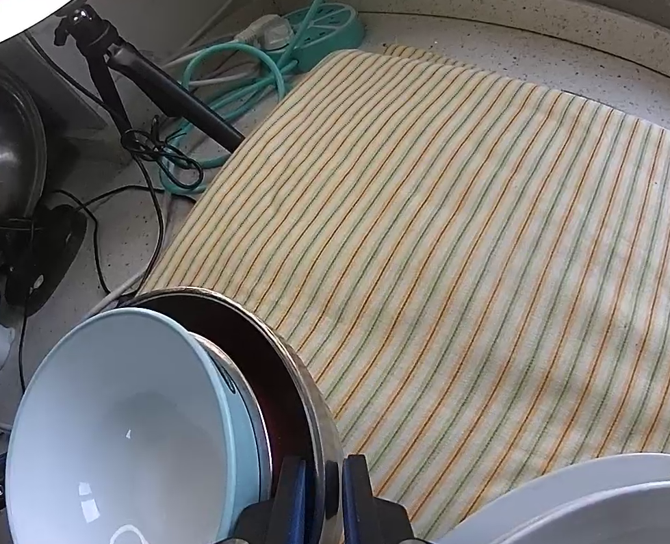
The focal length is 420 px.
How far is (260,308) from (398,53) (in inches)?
11.08

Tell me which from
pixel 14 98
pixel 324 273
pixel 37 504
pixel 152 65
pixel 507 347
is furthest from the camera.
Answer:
pixel 14 98

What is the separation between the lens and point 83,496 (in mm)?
123

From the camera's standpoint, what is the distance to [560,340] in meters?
0.165

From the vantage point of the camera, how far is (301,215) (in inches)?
9.73

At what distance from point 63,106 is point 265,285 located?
0.388m

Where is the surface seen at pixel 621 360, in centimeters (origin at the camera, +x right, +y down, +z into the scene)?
(12.5, 3.2, 15.1)

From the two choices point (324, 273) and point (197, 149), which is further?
point (197, 149)

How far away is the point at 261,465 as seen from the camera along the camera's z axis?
105 mm

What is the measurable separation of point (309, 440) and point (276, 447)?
0.011m

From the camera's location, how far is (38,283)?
0.359 m

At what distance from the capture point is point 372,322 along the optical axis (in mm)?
199

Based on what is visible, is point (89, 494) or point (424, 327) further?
point (424, 327)

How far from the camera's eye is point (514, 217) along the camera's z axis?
20.3 centimetres

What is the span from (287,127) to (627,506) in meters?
0.293

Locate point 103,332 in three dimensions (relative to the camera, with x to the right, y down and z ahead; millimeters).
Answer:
(-82, 18, 133)

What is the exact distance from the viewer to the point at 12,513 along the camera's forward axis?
0.103 meters

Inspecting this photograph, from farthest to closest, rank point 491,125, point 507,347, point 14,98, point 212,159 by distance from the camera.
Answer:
point 14,98 > point 212,159 > point 491,125 > point 507,347

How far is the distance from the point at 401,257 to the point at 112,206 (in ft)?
1.059

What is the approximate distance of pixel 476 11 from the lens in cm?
36.1

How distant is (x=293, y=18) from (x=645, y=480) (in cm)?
50.9

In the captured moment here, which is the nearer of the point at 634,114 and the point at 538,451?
the point at 538,451

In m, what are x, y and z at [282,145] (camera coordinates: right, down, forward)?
(-0.035, -0.089, 0.285)
